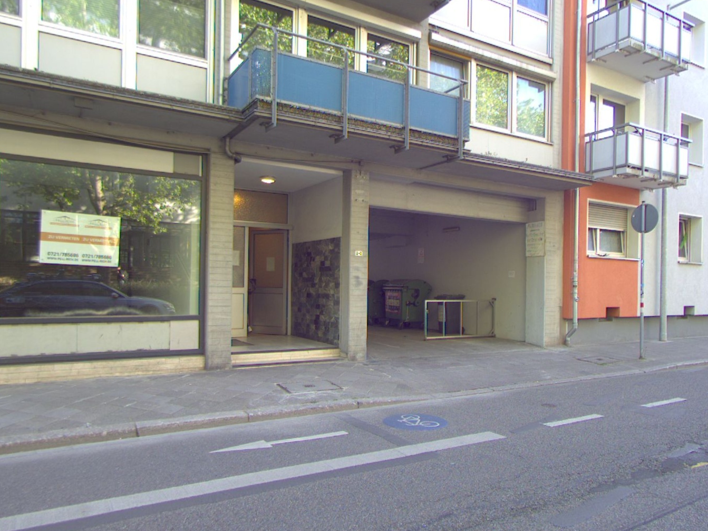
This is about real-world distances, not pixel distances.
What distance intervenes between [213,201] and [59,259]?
231 centimetres

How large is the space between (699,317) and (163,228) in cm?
1550

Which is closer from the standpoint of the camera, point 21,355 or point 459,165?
point 21,355

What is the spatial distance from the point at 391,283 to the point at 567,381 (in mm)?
7551

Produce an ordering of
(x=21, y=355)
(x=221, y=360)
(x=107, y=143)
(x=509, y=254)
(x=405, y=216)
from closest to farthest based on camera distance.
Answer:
(x=21, y=355)
(x=107, y=143)
(x=221, y=360)
(x=509, y=254)
(x=405, y=216)

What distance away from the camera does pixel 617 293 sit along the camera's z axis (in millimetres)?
13422

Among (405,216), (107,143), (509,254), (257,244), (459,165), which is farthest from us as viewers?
(405,216)

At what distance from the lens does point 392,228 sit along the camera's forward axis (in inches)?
642

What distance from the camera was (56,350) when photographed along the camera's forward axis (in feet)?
23.5

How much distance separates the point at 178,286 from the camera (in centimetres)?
903

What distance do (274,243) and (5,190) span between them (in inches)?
262

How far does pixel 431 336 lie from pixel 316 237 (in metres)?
3.99

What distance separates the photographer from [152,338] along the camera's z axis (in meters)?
7.79

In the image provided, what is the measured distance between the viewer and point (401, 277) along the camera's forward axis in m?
15.4

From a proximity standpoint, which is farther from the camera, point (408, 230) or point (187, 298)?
point (408, 230)

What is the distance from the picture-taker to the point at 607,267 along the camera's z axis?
13.2 m

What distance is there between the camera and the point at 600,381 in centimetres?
837

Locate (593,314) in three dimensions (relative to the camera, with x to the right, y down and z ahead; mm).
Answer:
(6117, 1192, 13299)

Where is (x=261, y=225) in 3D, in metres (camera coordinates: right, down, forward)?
(-2.10, -0.85, 11.79)

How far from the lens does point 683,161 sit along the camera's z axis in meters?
15.1

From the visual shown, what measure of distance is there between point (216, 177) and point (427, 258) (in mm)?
8972

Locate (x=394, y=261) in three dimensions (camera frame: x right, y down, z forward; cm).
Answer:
(134, -12, 1760)
